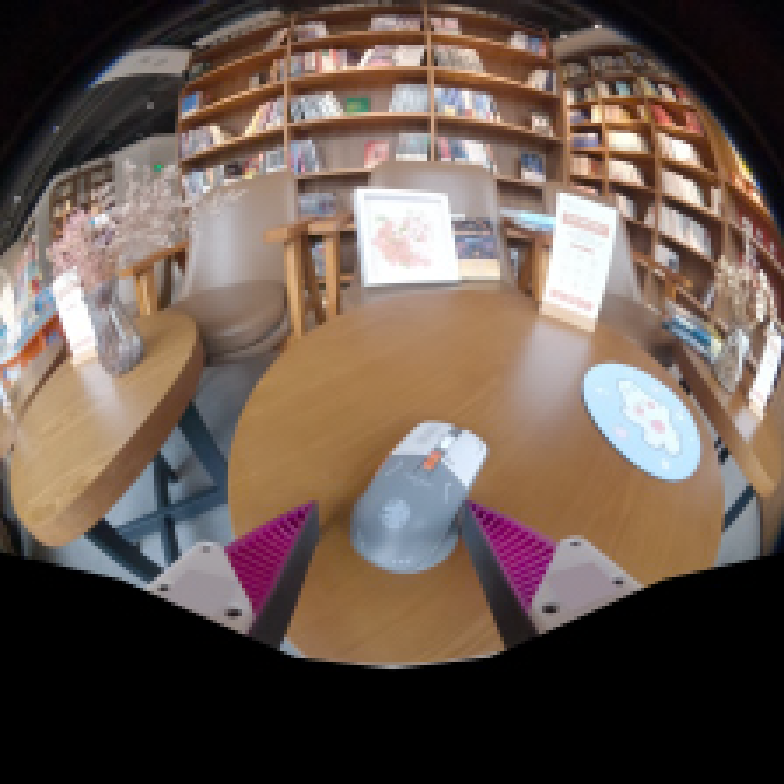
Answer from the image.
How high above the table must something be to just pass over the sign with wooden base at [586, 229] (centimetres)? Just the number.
20.4
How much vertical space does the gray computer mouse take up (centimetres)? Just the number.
3.7
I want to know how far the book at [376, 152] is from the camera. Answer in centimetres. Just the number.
153.5
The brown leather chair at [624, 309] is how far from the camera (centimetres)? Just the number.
80.3
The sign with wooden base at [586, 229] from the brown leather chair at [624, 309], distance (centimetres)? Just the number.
67.6
